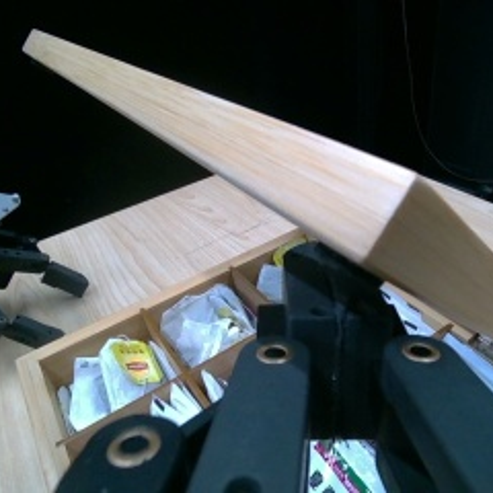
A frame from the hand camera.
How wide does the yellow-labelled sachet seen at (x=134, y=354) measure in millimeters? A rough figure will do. 21
